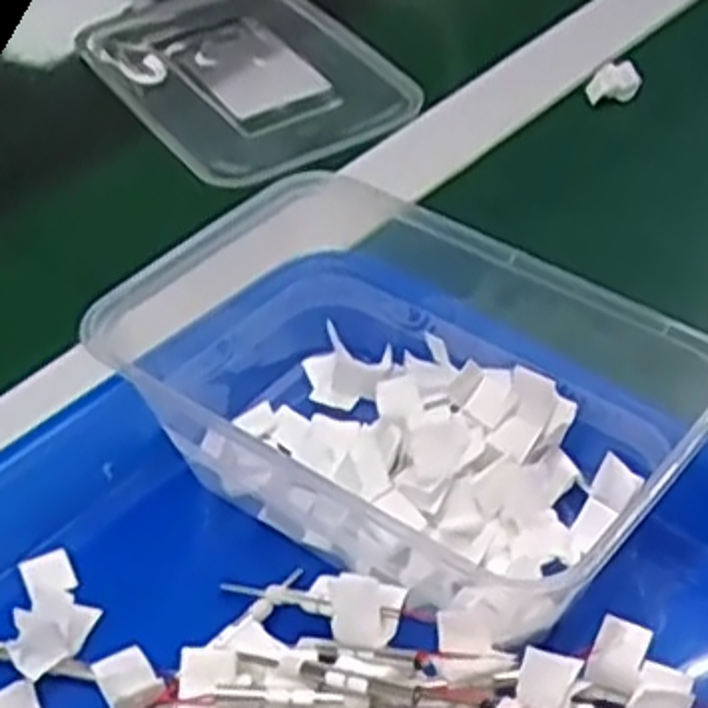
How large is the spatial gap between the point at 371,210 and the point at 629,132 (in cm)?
18.0

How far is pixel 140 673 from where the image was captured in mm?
302

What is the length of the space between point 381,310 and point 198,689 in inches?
6.06

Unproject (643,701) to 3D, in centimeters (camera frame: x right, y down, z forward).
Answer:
(7.5, 9.0, 28.4)

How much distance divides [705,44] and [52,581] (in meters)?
0.376

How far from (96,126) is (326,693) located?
1.103ft

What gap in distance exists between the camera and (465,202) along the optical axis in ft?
1.832

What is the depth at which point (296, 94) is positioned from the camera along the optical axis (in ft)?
1.895

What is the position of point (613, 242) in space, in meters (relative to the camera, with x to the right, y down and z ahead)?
(0.118, -0.051, 0.514)

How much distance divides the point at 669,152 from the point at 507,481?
0.217m

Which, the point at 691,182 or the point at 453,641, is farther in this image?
the point at 691,182

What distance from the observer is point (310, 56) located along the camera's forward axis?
58.1cm

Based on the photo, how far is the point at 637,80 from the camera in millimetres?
526

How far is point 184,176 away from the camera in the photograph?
20.28 inches

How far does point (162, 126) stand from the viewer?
54.4 cm

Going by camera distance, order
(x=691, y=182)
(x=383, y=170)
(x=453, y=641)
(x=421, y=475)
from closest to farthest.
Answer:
(x=453, y=641), (x=421, y=475), (x=691, y=182), (x=383, y=170)

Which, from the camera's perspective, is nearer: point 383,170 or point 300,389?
point 300,389

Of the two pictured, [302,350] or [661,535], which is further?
[302,350]

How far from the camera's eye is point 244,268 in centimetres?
36.8

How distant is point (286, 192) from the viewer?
0.385 m

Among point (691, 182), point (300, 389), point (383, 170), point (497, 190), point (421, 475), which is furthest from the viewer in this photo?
point (383, 170)

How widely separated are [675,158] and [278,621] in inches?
11.18

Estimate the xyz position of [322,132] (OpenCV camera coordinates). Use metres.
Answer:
(-0.014, -0.101, 0.535)
